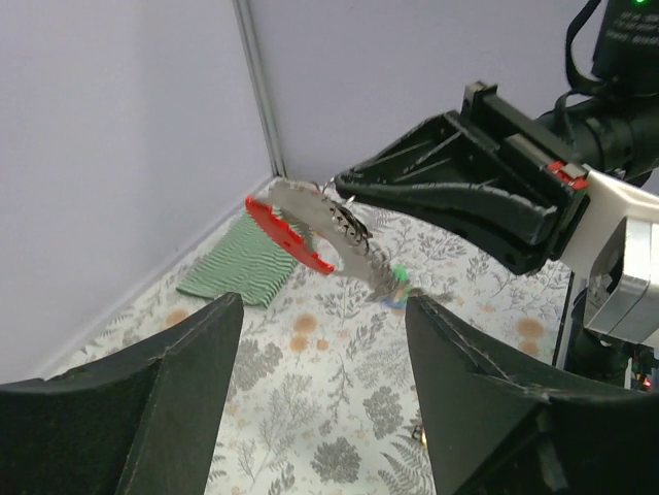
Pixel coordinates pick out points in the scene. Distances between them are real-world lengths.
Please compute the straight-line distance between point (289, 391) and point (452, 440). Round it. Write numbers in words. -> fifty-two centimetres
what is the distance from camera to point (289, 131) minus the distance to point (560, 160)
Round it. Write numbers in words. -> eighty-one centimetres
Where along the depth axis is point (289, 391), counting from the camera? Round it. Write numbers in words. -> fifty-nine centimetres
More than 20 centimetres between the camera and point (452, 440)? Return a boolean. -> false
